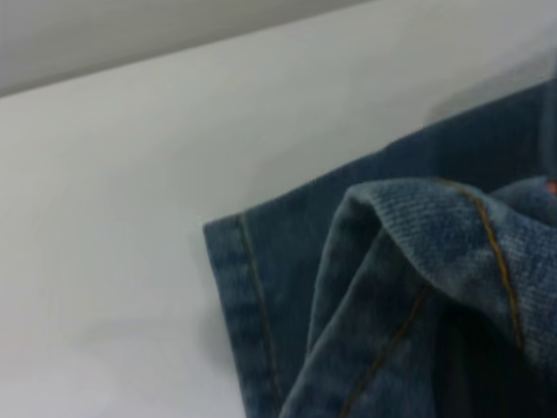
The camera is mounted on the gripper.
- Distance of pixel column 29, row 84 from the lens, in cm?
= 30.5
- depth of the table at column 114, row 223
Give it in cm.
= 25.8
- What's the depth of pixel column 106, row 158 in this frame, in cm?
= 26.7
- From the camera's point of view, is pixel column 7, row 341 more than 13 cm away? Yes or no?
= Yes
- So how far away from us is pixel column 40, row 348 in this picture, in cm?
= 24.2
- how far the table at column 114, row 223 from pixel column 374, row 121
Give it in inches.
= 5.0
